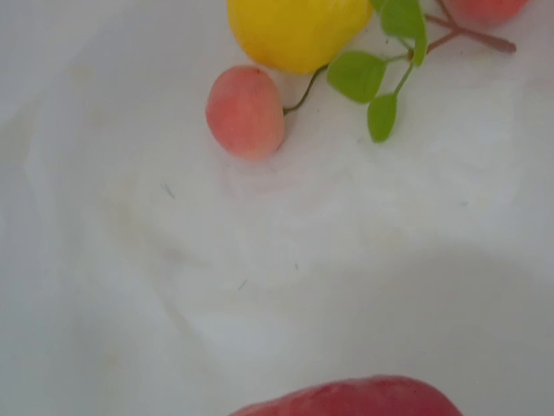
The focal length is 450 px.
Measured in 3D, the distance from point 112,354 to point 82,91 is 0.15 meters.
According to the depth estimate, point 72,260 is 0.24 meters from the camera.
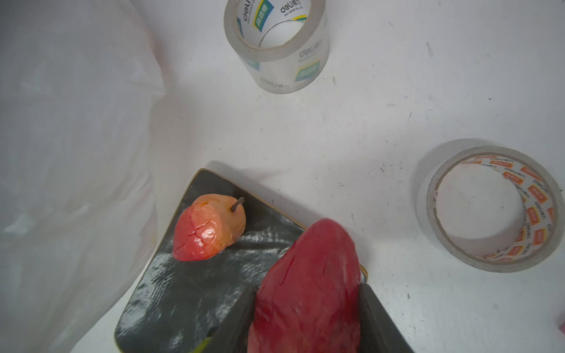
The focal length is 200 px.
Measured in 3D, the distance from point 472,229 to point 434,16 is 0.20 meters.
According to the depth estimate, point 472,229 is 0.17 meters from the camera.
